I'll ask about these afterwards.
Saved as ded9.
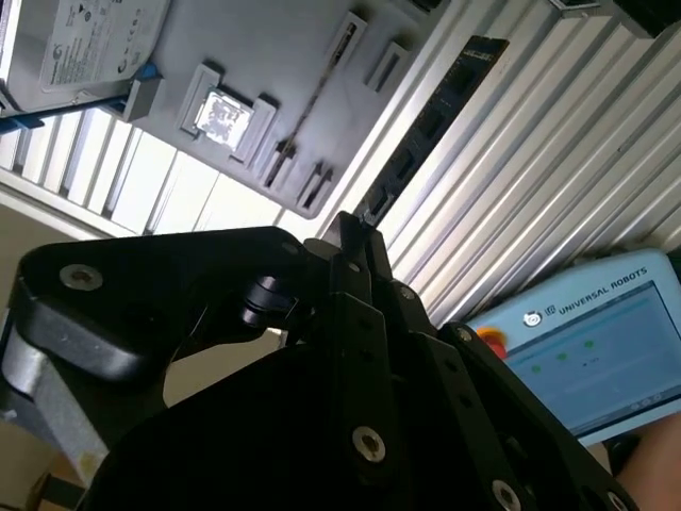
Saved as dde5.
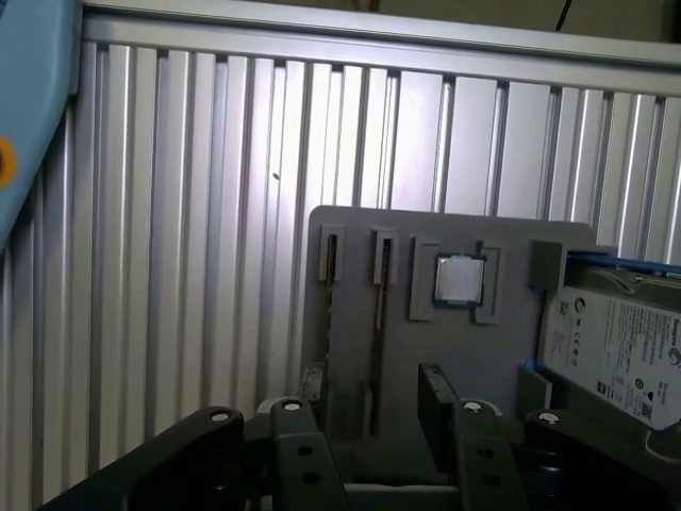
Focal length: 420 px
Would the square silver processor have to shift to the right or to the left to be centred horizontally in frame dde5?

left

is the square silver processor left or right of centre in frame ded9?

left

